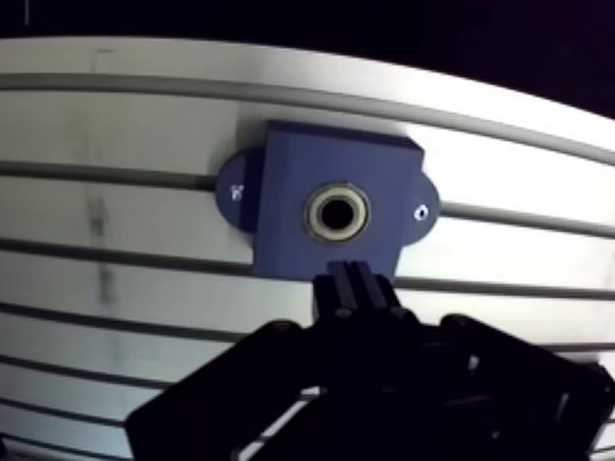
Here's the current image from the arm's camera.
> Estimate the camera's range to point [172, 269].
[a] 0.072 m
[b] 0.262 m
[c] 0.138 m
b
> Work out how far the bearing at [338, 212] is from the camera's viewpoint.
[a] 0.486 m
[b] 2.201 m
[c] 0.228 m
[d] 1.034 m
c
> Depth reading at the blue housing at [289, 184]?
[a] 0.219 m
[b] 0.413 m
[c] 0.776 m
a
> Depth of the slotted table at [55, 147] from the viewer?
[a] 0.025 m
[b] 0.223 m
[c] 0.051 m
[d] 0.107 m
b
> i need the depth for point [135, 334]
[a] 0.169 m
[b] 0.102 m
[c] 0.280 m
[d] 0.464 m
c
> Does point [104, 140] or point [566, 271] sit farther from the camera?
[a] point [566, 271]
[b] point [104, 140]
a
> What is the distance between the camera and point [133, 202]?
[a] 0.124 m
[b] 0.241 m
b
